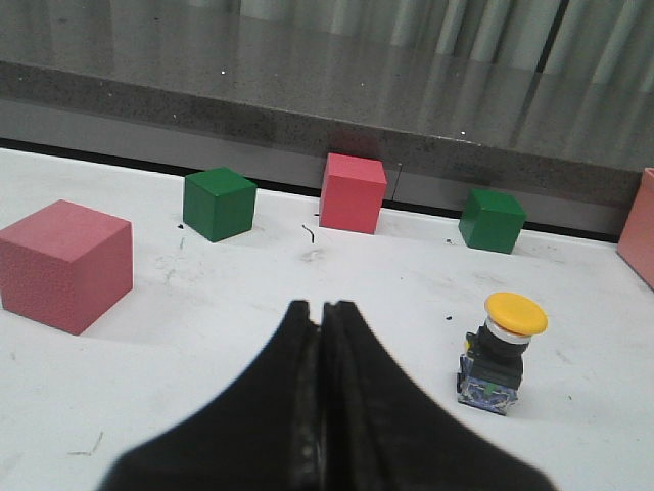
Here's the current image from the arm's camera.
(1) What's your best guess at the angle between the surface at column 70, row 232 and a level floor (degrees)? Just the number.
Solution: 1
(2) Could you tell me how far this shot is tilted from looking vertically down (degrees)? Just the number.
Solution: 59
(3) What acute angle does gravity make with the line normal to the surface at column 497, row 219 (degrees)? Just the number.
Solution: 88
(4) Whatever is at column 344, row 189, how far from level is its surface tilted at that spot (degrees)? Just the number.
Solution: 88
